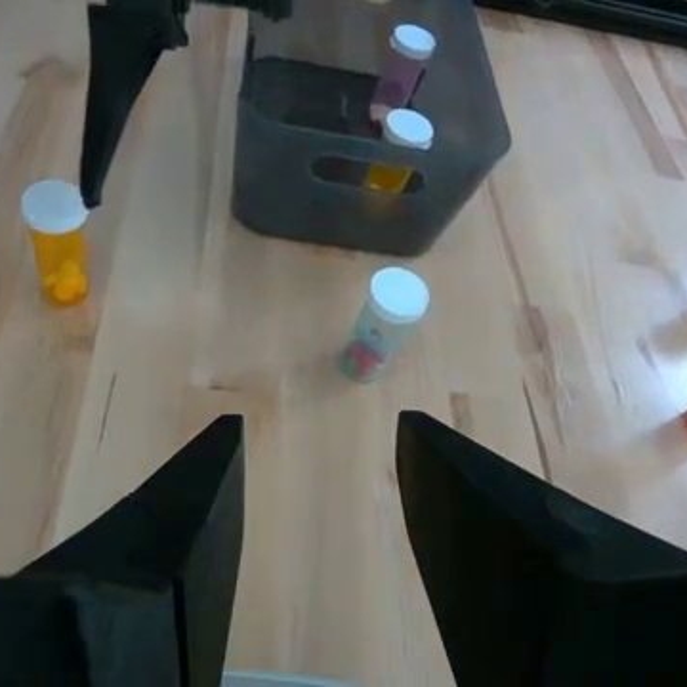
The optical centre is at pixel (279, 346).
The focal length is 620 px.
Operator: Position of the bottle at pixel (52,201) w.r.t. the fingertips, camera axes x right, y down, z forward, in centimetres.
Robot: (-10.4, -7.6, 14.9)
